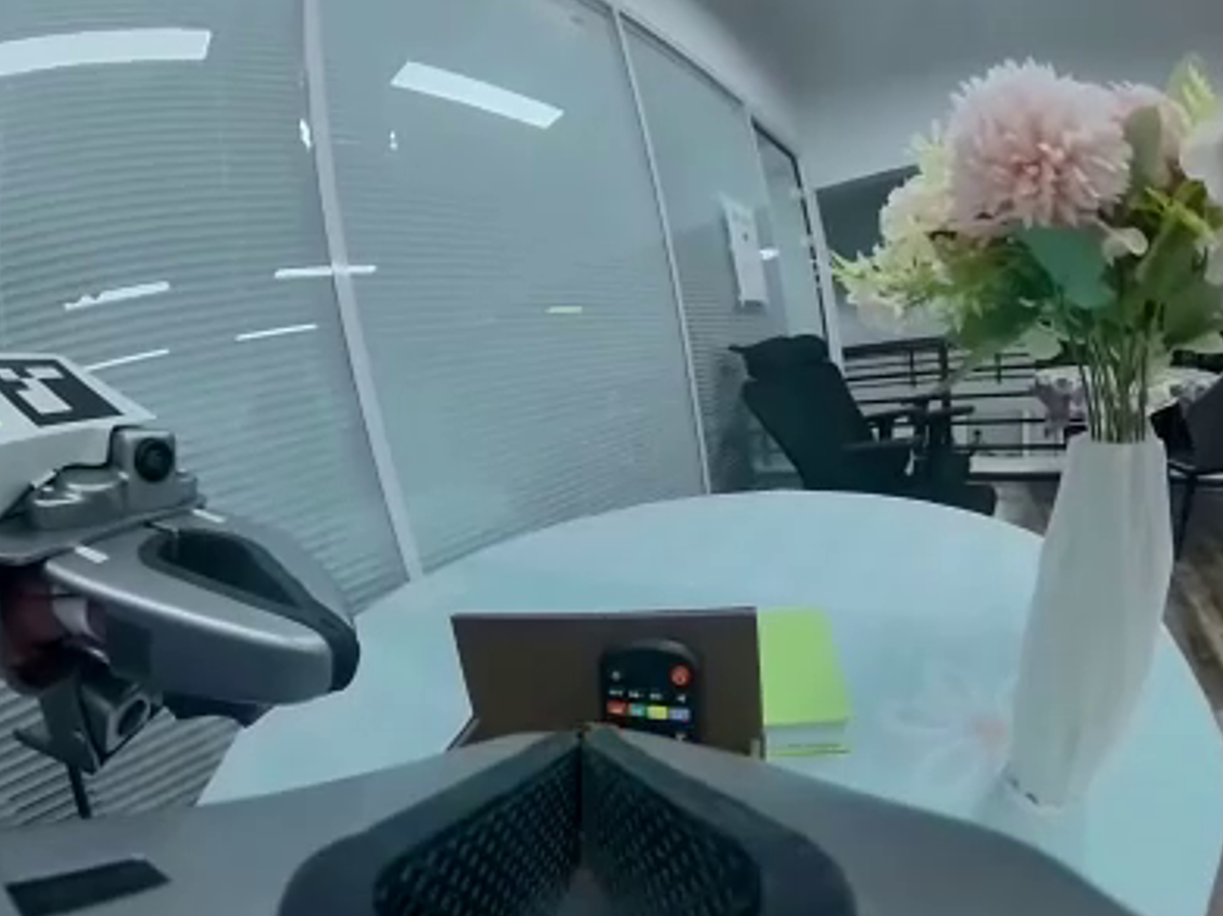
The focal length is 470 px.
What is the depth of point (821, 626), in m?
0.390
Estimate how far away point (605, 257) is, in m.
1.241
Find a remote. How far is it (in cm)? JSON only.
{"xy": [645, 692], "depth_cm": 19.5}
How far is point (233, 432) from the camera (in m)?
0.629
